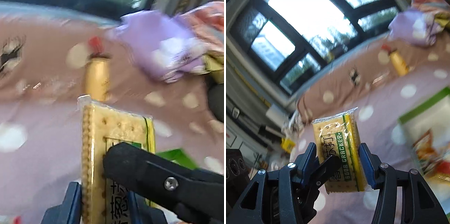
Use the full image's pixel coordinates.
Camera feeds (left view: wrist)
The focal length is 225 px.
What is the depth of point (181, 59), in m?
0.649
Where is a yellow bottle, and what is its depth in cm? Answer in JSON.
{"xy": [97, 78], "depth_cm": 60.5}
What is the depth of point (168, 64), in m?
0.641
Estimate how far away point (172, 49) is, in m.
0.673
